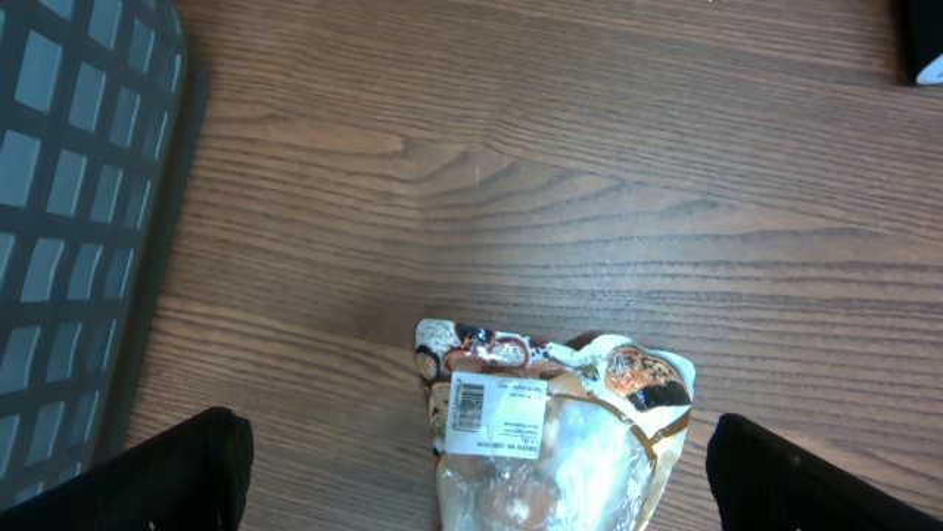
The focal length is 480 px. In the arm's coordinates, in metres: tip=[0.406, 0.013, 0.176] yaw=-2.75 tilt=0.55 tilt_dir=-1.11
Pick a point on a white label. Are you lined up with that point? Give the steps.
White label: at (495, 404)
Where the gripper would land: (484, 360)
Offset right in the picture: about 0.005 m
Offset up in the picture: about -0.022 m
Picture right, in the arm's axes = (cos(yaw), sin(yaw)) = (cos(-2.75), sin(-2.75)) = (-0.924, -0.382)
Picture up, in the arm's axes = (-sin(yaw), cos(yaw)) = (0.382, -0.924)
Move = offset right * picture right + offset up * picture up = 0.005 * (-0.924, -0.382) + (-0.022) * (0.382, -0.924) = (-0.013, 0.018) m
Target = tip + move = (0.406, 0.013) + (-0.013, 0.018) = (0.393, 0.031) m
Distance to move = sqrt((-0.013)^2 + 0.018^2) = 0.022 m
Lined up (within 0.02 m)? 0.022 >= 0.02, so no
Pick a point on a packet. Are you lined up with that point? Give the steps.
Packet: at (557, 419)
Where the gripper would land: (484, 360)
Offset right in the picture: about 0.038 m
Offset up in the picture: about -0.030 m
Picture right, in the arm's axes = (cos(yaw), sin(yaw)) = (cos(-2.75), sin(-2.75)) = (-0.924, -0.382)
Picture up, in the arm's axes = (-sin(yaw), cos(yaw)) = (0.382, -0.924)
Move = offset right * picture right + offset up * picture up = 0.038 * (-0.924, -0.382) + (-0.030) * (0.382, -0.924) = (-0.047, 0.013) m
Target = tip + move = (0.406, 0.013) + (-0.047, 0.013) = (0.359, 0.026) m
Distance to move = sqrt((-0.047)^2 + 0.013^2) = 0.049 m
Lined up (within 0.02 m)? 0.049 >= 0.02, so no
